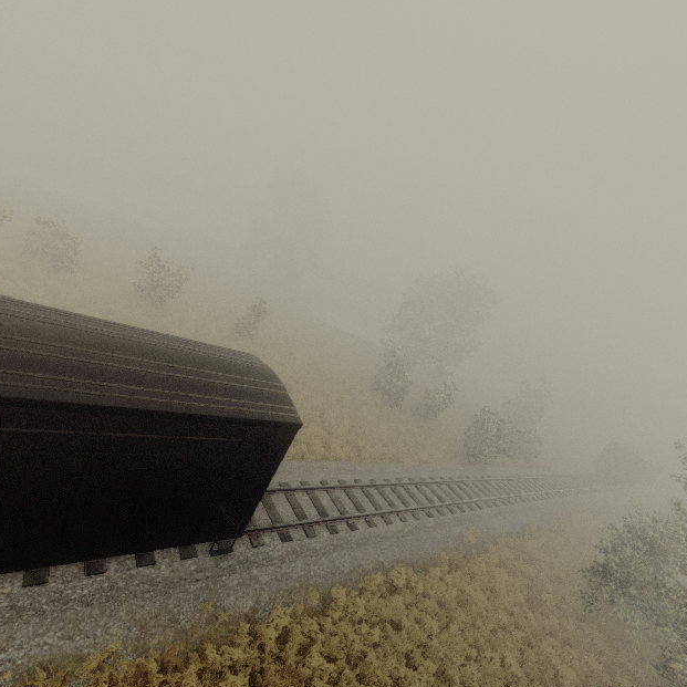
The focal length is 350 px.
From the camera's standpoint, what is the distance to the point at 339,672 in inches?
353

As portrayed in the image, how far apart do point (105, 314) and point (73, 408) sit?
57.8ft

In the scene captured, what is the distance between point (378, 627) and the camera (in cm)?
1076

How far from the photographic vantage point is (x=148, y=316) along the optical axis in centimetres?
2203

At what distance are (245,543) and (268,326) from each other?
972 inches

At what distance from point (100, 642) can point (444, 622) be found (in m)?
10.4

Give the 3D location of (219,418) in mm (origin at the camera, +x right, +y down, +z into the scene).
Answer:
(-2458, 1499, 6978)

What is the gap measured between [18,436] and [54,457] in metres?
0.65

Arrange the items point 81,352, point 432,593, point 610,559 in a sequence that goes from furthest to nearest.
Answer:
point 610,559 → point 432,593 → point 81,352

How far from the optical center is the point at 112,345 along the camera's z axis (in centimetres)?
689

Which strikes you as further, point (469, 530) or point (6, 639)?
point (469, 530)

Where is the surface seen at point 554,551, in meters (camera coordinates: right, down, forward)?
(12.35, 12.19, 20.66)

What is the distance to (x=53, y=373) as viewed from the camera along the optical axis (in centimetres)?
557

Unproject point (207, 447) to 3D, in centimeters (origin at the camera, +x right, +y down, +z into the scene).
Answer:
(-279, 214, 721)

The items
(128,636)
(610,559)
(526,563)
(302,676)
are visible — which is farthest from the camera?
(526,563)

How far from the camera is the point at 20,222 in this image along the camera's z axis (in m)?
25.9

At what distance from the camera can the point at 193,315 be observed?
26045mm

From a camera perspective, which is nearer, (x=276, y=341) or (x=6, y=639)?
(x=6, y=639)

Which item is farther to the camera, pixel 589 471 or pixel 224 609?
pixel 589 471

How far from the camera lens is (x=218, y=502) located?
8.11 m

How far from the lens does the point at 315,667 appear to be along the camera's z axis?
8726mm

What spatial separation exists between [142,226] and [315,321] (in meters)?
27.1

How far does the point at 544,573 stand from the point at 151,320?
25613mm
